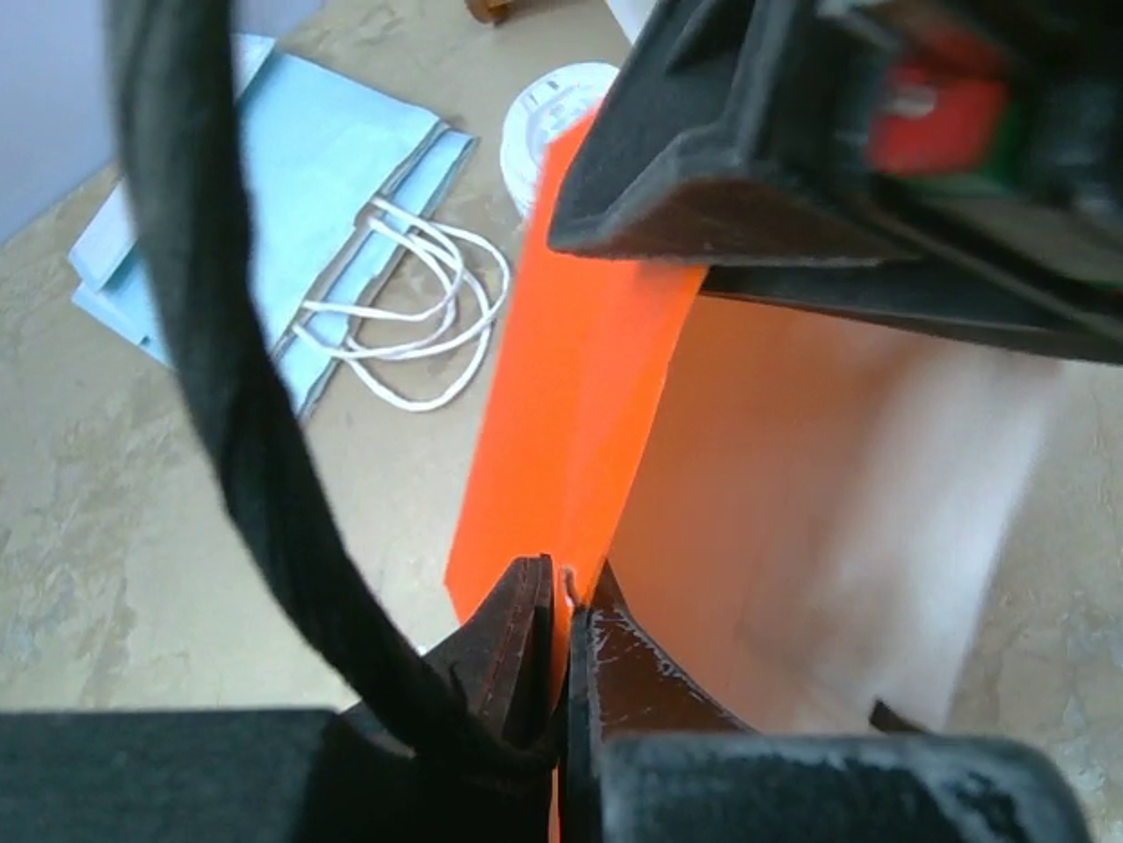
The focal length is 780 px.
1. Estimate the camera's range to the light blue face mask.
Around 0.473 m.
